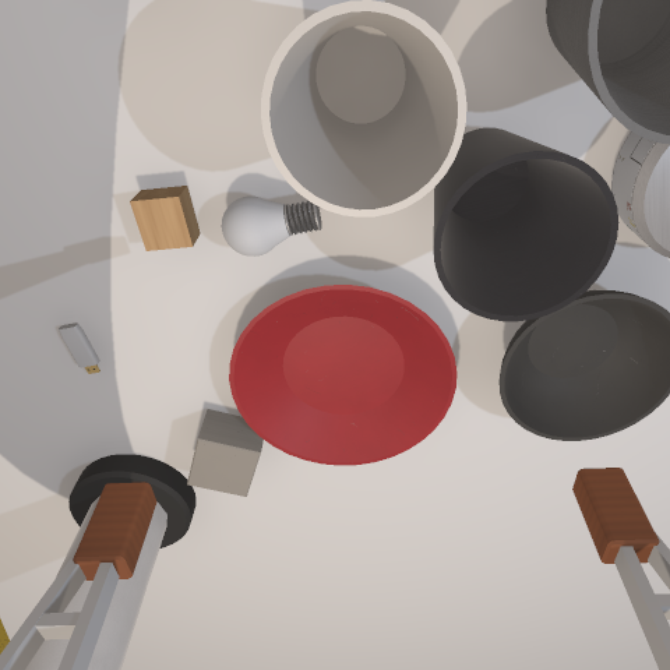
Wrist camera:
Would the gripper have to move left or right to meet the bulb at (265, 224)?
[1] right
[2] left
[2] left
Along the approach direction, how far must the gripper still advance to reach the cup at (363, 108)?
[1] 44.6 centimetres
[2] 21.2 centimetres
[2] 21.2 centimetres
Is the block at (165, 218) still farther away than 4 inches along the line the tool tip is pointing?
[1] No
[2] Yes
[2] Yes
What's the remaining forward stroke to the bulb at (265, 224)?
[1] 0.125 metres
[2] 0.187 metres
[2] 0.187 metres
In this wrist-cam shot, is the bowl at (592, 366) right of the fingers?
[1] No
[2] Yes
[2] Yes
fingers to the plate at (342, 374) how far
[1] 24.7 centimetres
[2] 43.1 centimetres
[1] 24.7 centimetres
